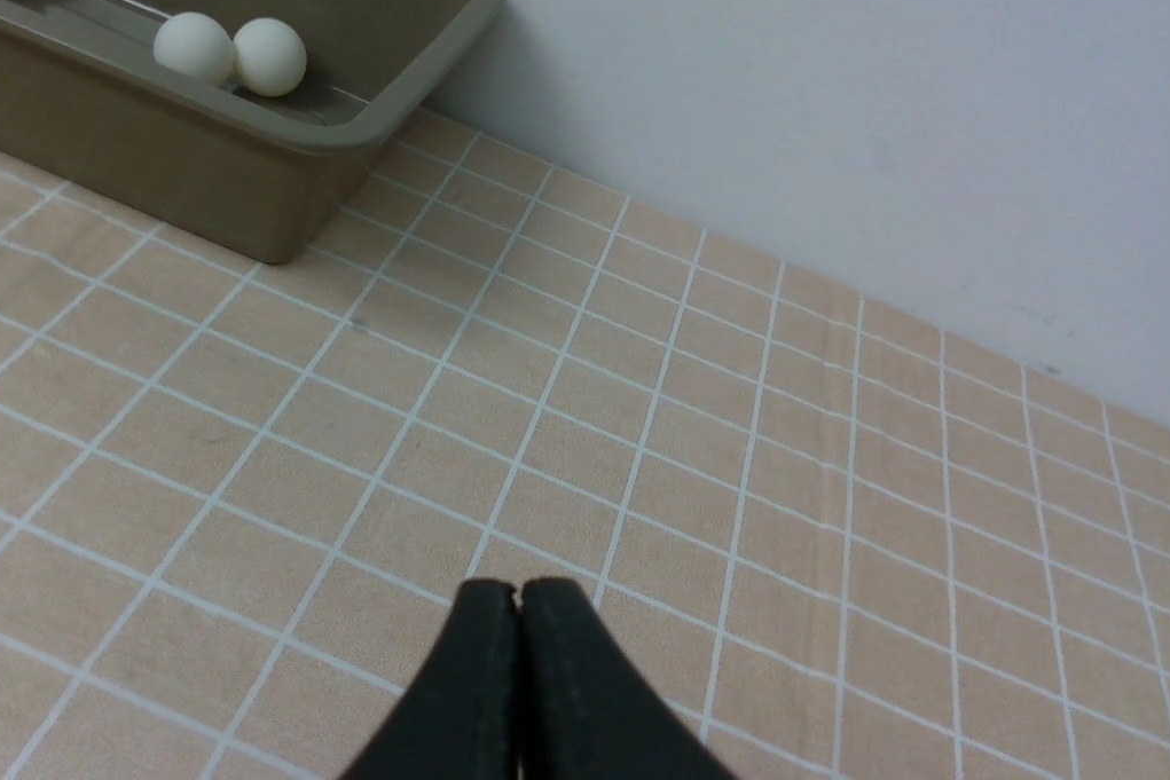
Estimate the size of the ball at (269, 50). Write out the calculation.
Physical size: about 4.0 cm
Opposite edges: (266, 19), (275, 95)
Size in the image = sqrt((275 - 266)^2 + (95 - 19)^2) = 77 px
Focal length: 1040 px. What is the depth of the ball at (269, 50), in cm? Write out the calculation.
Depth = focal length * physical size / size in the image = 1040 * 4.0 / 77 = 54.0 cm
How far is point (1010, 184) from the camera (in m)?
0.545
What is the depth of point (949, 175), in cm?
55.4
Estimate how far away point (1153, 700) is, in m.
0.437
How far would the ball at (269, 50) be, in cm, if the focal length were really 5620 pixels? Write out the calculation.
Depth = focal length * physical size / size in the image = 5620 * 4.0 / 77 = 291.9 cm
